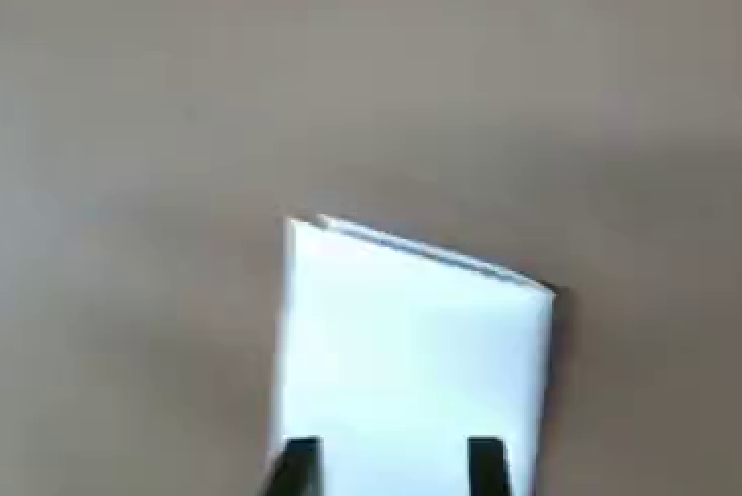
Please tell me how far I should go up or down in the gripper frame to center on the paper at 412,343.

down by 4.7 centimetres

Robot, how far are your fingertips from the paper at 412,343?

23.8 centimetres

